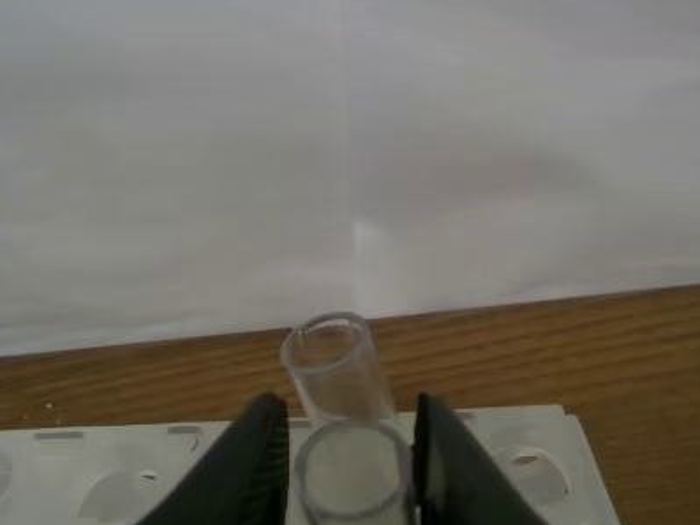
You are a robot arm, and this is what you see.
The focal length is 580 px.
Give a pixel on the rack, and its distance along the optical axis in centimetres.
(104, 487), 13.2 centimeters

